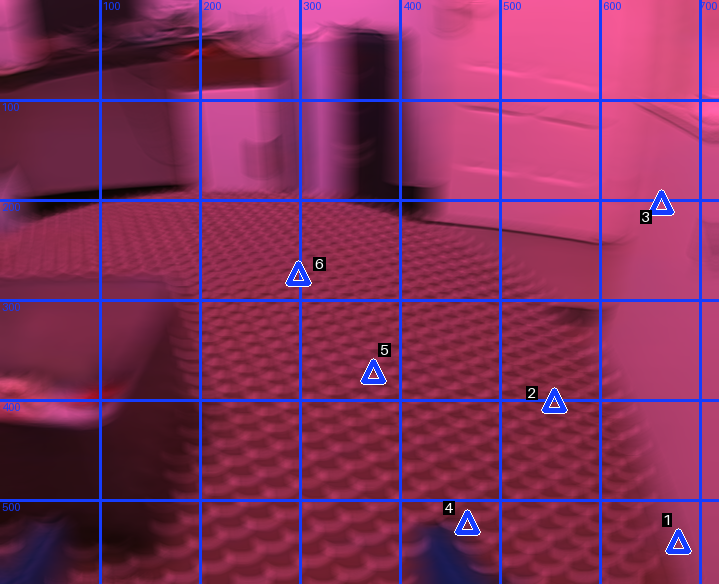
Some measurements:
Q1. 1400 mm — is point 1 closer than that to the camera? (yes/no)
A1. yes

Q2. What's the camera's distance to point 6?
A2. 370 mm or so.

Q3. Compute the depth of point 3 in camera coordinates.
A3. 1061 mm.

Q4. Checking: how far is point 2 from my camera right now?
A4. Point 2 sits about 270 mm away.

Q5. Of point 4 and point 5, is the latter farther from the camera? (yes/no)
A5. yes

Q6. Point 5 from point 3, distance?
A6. It's about 1063 mm.

